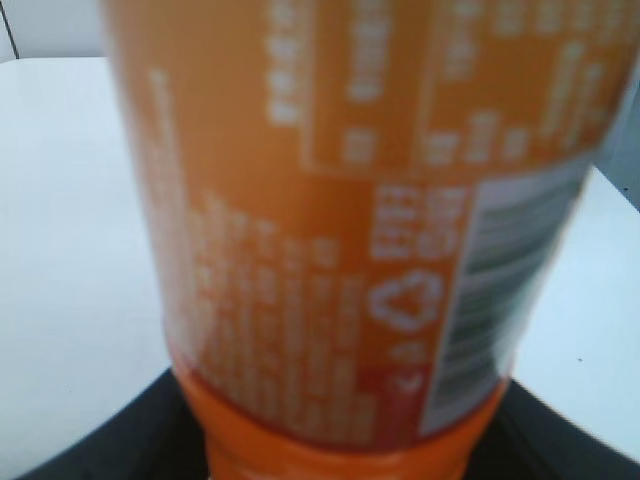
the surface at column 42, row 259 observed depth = 28.0 cm
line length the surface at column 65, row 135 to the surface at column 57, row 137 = 0.6 cm
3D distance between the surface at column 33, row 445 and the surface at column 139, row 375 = 4.4 cm
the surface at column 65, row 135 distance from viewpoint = 41.8 cm
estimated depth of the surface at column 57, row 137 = 41.4 cm
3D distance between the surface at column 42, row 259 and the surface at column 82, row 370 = 9.4 cm
